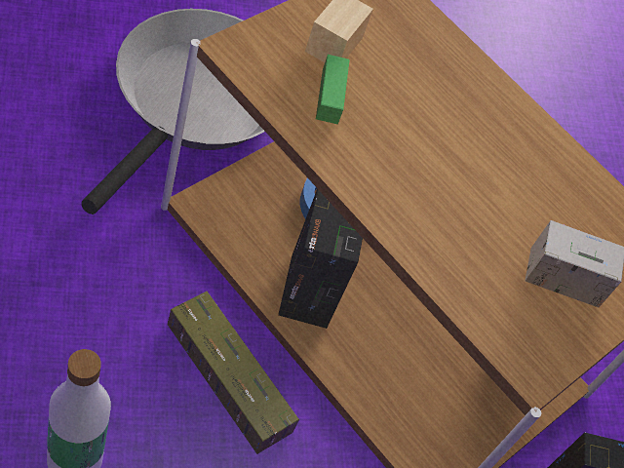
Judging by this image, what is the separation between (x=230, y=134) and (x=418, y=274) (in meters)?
0.52

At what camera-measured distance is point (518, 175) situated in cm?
115.2

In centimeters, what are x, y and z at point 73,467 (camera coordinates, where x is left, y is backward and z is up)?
(24.8, -114.3, -24.3)

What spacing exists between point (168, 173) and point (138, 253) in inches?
4.22

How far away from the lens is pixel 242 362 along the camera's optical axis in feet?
4.15

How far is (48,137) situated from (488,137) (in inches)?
23.21

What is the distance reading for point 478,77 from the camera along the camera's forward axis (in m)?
1.22

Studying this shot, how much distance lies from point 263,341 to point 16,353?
29.0 cm

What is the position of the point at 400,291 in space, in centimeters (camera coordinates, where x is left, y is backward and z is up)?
(-11.2, -139.3, -7.2)

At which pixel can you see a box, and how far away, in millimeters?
(320, 265), 1231 millimeters

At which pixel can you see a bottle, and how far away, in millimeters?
[78, 415], 1057 millimeters

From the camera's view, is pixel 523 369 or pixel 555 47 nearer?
pixel 523 369

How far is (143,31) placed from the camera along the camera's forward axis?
151.4cm

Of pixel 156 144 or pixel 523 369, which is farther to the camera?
pixel 156 144

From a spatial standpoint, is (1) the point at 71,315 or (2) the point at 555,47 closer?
(1) the point at 71,315

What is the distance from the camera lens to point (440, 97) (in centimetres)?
118.9

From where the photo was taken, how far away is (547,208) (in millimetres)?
1136

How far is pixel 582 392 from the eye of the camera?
136.8cm

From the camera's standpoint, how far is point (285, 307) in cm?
131.6
